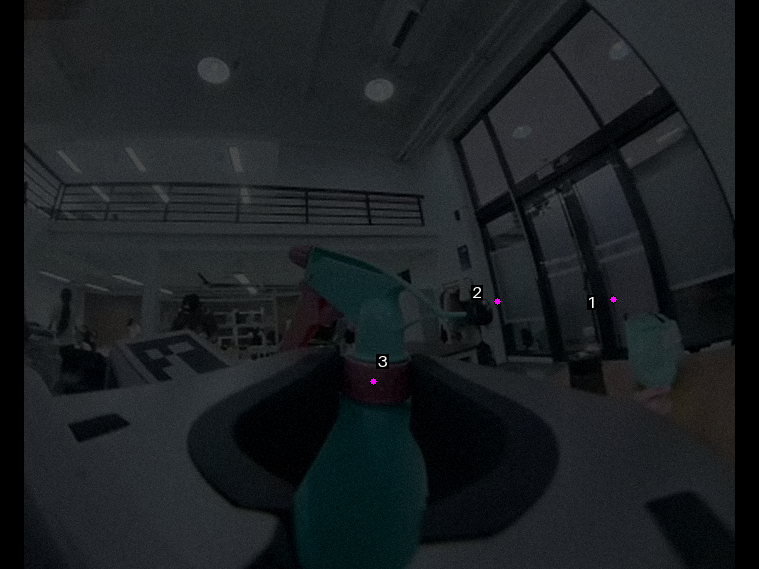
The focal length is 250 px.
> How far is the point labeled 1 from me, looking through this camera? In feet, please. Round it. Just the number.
7
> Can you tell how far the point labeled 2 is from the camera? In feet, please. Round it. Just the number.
12
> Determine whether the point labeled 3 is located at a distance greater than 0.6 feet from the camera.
No.
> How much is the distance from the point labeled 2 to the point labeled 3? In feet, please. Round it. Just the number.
13
